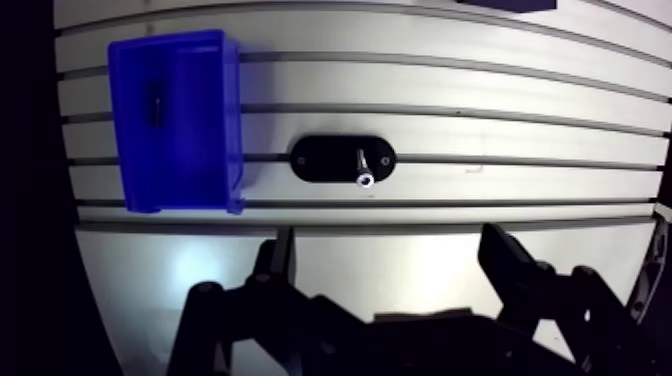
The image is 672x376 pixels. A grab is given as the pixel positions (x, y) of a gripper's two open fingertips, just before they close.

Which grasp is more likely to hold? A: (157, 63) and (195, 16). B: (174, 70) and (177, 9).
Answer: B

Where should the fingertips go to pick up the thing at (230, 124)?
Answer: [[206, 99], [255, 73]]

